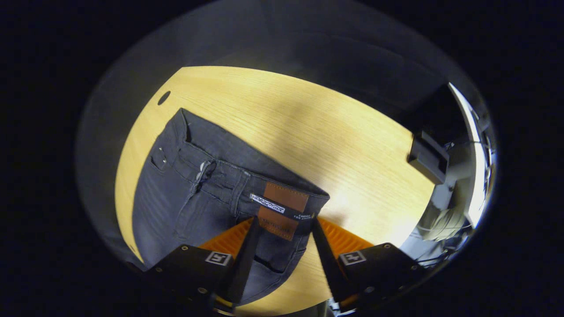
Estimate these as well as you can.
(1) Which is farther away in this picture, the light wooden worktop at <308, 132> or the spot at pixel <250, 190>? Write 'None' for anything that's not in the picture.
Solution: The light wooden worktop at <308, 132>.
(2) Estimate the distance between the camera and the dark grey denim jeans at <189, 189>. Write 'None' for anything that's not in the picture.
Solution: 155 mm.
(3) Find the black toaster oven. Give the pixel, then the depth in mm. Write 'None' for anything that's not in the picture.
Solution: None
